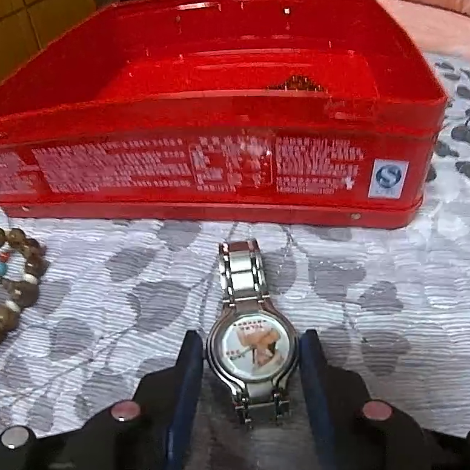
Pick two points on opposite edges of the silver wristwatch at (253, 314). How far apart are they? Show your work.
Real span ≈ 6.3 cm
Endpoints: (249, 422), (257, 242)
Span in the image = √((257 - 249)² + (422 - 242)²) = 180 px
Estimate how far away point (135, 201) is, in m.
0.17
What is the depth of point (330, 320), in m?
0.14
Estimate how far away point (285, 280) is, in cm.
15.7
